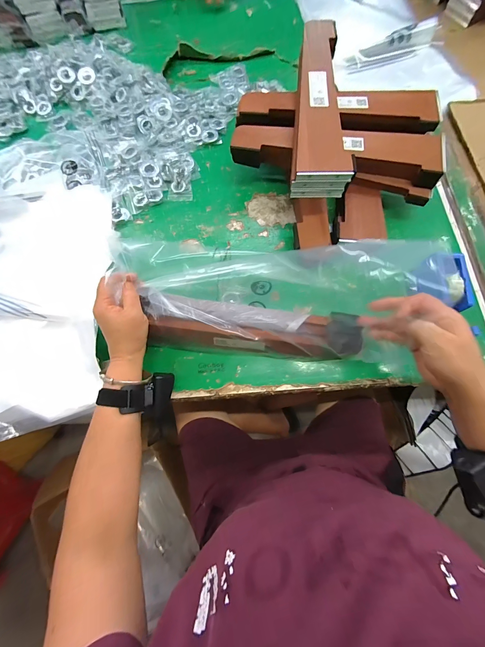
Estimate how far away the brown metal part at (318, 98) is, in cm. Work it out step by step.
Opposite edges: (323, 21), (321, 199)
Actual size ~ 29.2 cm
Size in pixels = sqrt((323 - 321)**2 + (199 - 21)**2) = 178 px
Focal length ~ 260 px
Depth = focal length * actual size / size in pixels = 260 * 29.2 / 178 = 42.7 cm
